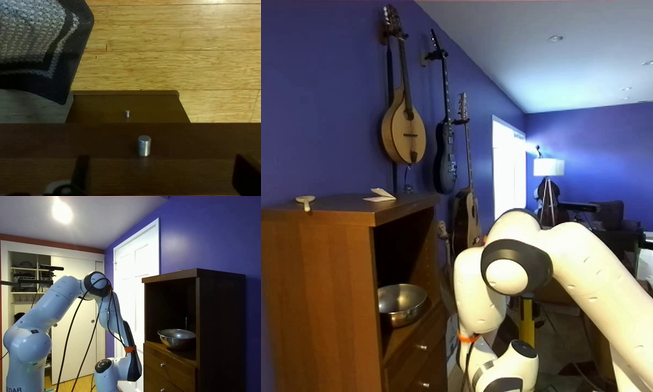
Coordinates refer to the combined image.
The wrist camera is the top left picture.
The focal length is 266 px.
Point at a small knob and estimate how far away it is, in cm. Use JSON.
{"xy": [127, 113], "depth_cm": 74.0}
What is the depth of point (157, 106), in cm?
78.2
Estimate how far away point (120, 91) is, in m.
0.883
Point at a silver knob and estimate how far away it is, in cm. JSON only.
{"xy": [144, 145], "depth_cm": 24.5}
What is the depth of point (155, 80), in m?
0.860
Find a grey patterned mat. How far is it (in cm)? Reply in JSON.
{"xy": [13, 40], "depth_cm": 74.8}
